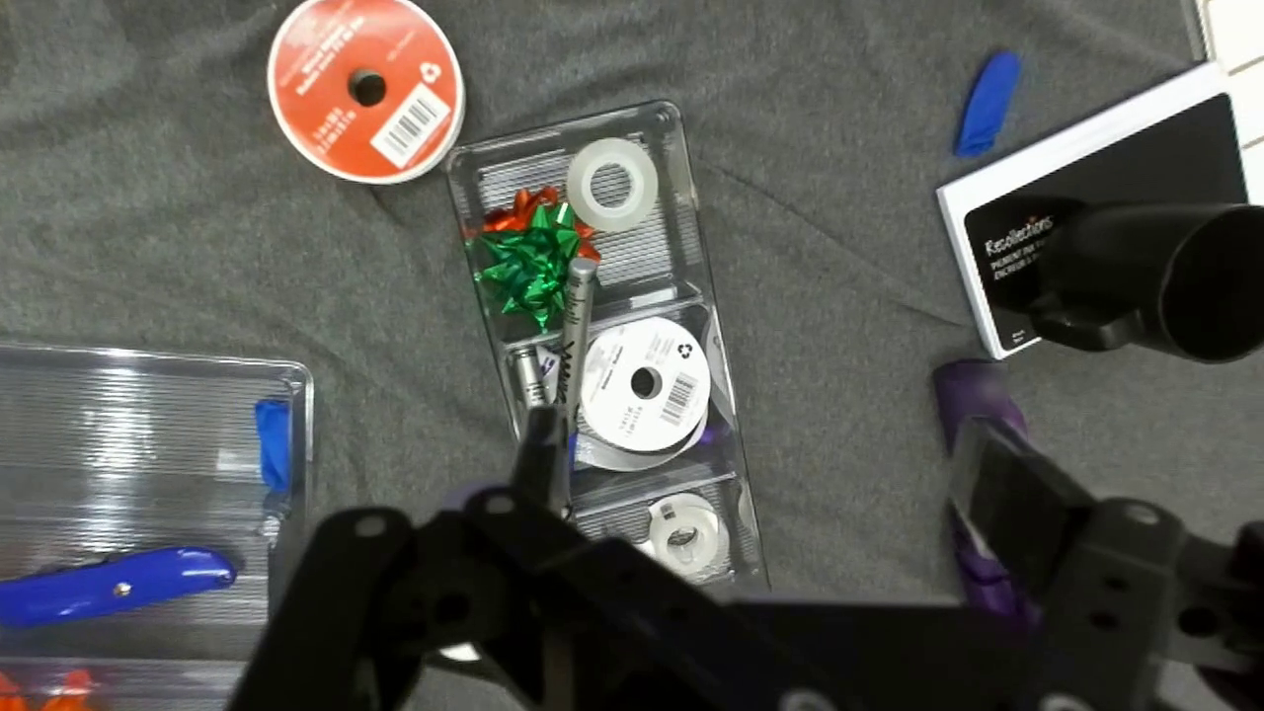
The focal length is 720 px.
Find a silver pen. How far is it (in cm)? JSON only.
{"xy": [581, 275], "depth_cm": 37.5}
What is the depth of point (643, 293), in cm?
46.0
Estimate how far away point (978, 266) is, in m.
0.476
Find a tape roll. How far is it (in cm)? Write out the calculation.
Location: (612, 151)
Edges: (566, 184), (658, 184)
Size in pixels = 658 - 566 = 92 px
Real size ≈ 5.4 cm
Depth = focal length · real size / size in pixels = 720 · 5.4 / 92 = 42.3 cm
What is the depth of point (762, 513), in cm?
51.0
